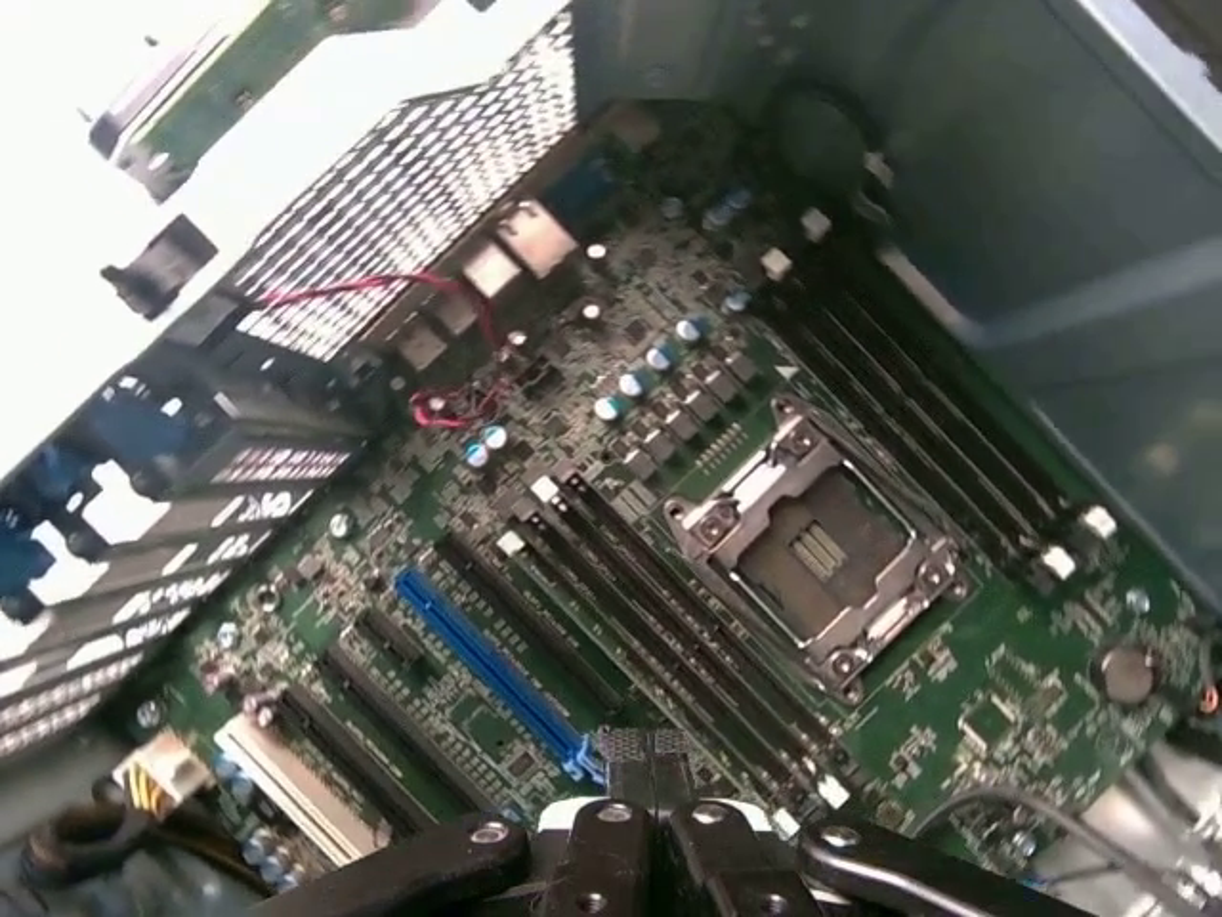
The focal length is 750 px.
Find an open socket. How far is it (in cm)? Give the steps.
Location: (818, 556)
Edge pixels: (737, 471), (899, 633)
Span in pixels = sqrt((899 - 737)^2 + (633 - 471)^2) = 229 px
Actual span: about 8.5 cm
Distance from the camera = focal length * actual span / span in pixels = 750 * 8.5 / 229 = 27.8 cm
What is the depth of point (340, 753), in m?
0.271
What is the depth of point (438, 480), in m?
0.281
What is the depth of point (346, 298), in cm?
21.5
